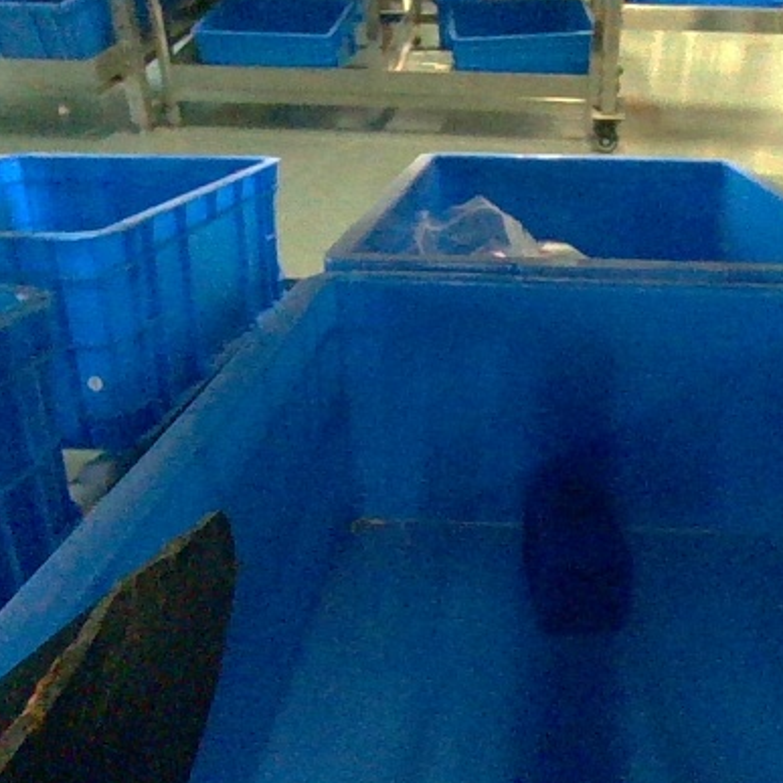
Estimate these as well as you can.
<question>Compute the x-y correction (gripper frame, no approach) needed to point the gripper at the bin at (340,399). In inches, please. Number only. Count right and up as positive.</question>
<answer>(-3.8, -7.1)</answer>
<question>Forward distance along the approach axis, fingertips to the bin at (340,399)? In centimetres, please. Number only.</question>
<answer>32.6</answer>
